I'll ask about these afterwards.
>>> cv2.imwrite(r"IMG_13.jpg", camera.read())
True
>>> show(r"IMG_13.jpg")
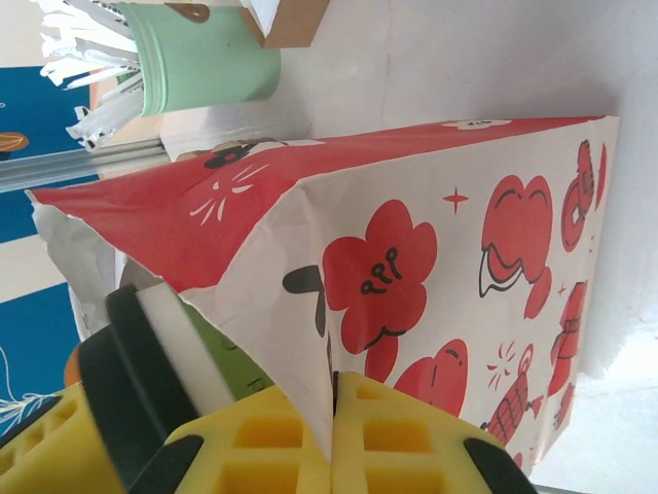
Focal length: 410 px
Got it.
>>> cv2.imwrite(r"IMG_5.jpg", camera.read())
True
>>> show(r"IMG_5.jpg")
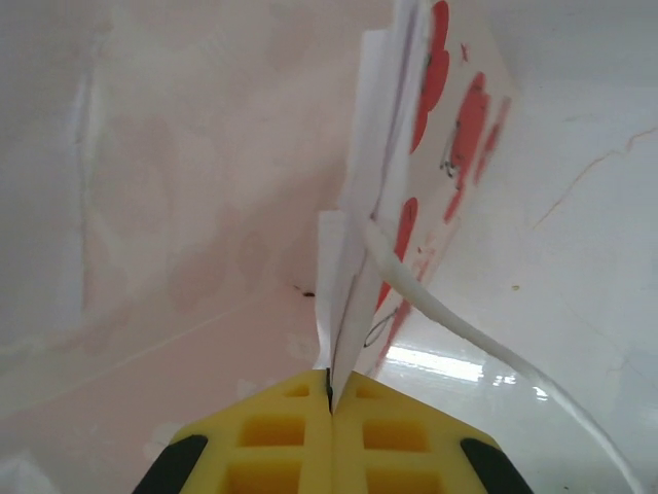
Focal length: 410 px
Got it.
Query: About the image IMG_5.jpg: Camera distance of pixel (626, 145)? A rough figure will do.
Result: Its depth is about 27cm.
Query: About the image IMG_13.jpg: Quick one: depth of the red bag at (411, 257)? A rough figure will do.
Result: About 11cm.
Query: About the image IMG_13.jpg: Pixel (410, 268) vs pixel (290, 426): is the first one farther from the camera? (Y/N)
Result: Y
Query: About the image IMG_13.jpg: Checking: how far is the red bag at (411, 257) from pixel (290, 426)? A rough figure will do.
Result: Estimated: 6cm.
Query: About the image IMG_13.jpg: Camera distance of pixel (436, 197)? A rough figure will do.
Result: That's 12cm.
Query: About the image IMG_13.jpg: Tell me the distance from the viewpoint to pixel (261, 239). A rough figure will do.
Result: Close to 8cm.
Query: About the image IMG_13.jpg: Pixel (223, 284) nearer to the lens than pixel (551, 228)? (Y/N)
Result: Y
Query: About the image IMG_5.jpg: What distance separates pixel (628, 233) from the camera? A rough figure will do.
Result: It's 28cm away.
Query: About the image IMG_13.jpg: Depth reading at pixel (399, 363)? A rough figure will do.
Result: Its depth is about 12cm.
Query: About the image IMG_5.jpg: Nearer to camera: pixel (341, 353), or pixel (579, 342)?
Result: It looks like pixel (341, 353) is nearer.
